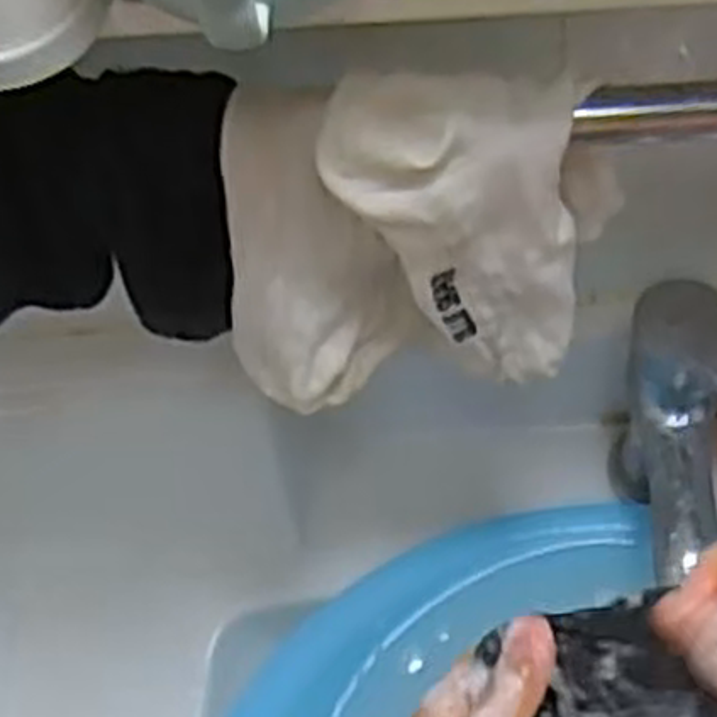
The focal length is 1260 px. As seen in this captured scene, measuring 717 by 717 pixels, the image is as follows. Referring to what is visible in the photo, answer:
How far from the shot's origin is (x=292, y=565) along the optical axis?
66.7 centimetres

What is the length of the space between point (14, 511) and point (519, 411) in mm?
264

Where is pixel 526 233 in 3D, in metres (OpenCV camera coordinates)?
(0.057, -0.042, 0.422)

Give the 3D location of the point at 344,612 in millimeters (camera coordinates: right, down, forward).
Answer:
(-6, 125, 619)

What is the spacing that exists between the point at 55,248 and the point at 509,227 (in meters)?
0.149

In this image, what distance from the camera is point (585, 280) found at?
64.6 cm

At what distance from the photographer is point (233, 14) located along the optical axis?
0.939ft

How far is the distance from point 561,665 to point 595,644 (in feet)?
0.044

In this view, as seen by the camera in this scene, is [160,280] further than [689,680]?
Yes

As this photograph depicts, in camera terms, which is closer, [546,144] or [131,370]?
[546,144]

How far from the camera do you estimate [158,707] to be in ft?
2.125

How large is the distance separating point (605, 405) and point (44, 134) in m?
0.355

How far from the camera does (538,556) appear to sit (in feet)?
2.083

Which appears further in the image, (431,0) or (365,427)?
(365,427)

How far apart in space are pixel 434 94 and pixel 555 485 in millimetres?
323

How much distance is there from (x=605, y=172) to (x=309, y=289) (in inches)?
4.42

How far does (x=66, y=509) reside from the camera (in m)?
0.663

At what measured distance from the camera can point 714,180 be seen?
62.8 cm

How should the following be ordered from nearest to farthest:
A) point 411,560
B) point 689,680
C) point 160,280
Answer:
point 689,680
point 160,280
point 411,560

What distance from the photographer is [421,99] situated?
0.396 m

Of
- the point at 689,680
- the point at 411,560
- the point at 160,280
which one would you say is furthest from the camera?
the point at 411,560

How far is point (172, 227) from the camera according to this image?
423 millimetres

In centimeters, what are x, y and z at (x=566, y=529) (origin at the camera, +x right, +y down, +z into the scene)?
(10.8, 8.9, 64.2)
